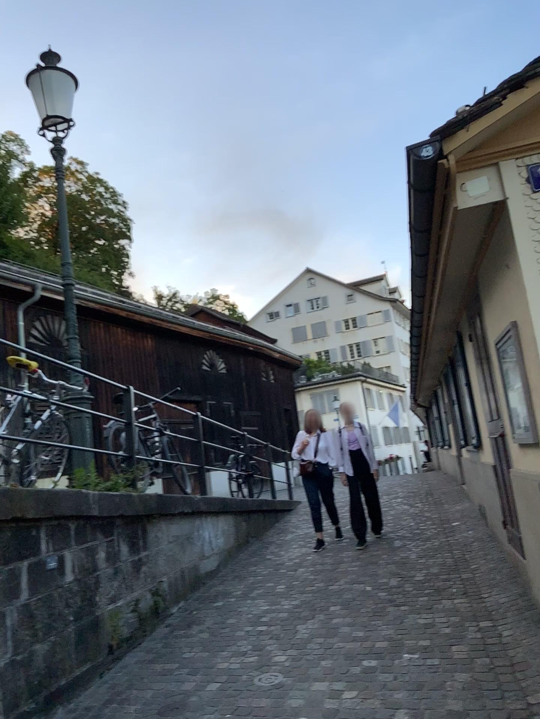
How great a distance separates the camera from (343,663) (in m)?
3.78

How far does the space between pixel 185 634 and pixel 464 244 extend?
3545 mm

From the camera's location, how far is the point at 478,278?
429cm

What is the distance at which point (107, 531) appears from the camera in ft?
14.7

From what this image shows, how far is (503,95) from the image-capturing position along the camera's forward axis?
3.08m

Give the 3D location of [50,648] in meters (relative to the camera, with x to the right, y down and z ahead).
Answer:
(-1.33, 1.81, 3.65)

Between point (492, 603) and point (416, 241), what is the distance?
2738 millimetres

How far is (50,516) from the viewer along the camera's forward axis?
3783mm

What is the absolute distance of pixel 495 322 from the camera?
4.01 m

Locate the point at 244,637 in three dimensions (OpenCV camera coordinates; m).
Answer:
(-0.18, 2.11, 4.43)

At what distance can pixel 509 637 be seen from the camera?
384 centimetres

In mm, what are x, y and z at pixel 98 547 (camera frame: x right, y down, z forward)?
(-1234, 1421, 4348)

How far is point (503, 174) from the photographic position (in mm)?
3311

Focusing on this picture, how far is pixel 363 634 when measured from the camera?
4.20 meters
